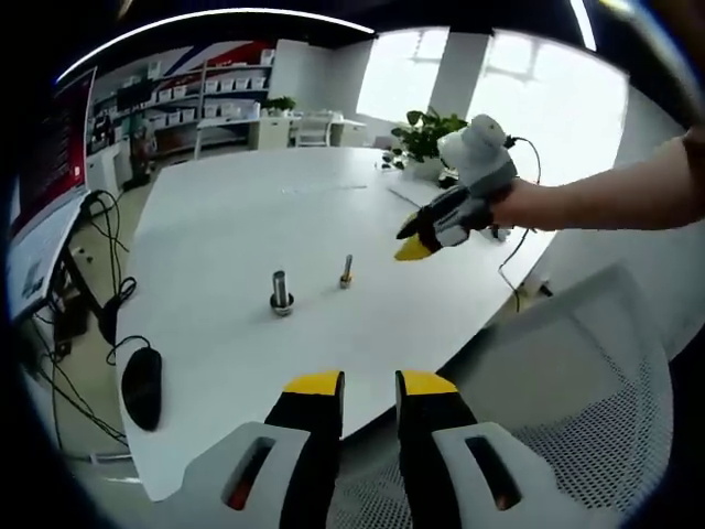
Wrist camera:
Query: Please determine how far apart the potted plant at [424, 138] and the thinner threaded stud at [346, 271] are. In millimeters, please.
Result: 900 millimeters
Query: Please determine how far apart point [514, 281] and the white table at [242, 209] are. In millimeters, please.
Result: 728 millimeters
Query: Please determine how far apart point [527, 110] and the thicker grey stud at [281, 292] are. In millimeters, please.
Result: 2904 millimeters
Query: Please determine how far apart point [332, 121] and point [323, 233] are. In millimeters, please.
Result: 3338 millimeters
